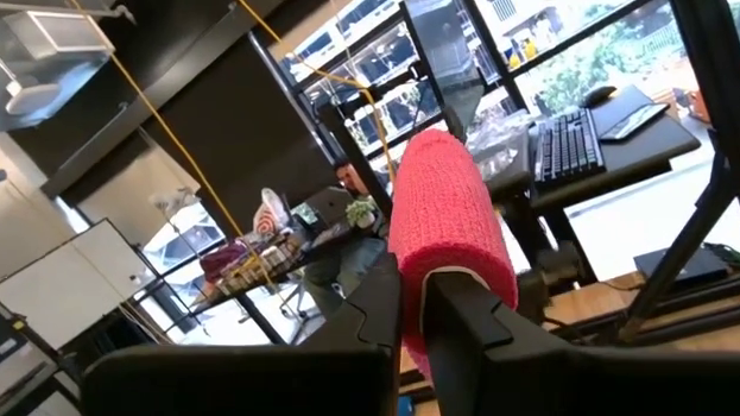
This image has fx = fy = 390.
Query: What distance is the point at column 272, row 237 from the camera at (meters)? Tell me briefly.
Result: It's roughly 2.92 m from the lens.
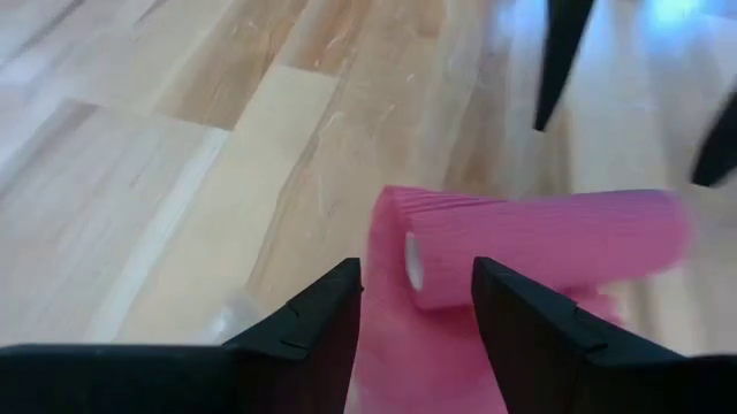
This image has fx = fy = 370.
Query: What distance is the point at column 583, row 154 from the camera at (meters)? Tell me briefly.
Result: It's roughly 0.20 m from the lens.
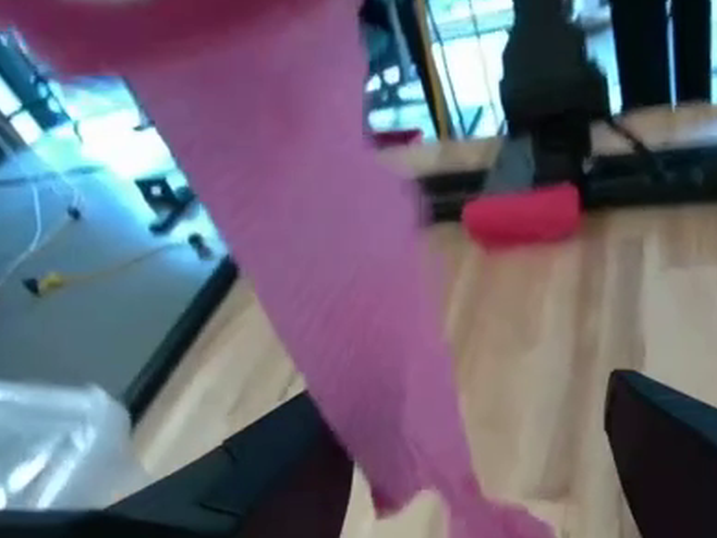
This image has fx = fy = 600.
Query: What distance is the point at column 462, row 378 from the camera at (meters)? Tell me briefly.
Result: It's roughly 0.48 m from the lens.
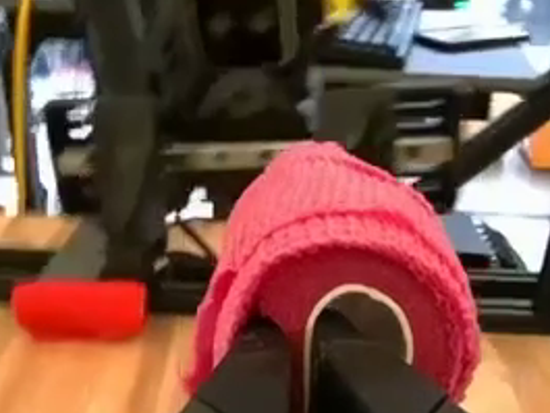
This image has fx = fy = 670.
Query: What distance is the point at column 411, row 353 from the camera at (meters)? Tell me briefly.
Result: It's roughly 0.10 m from the lens.
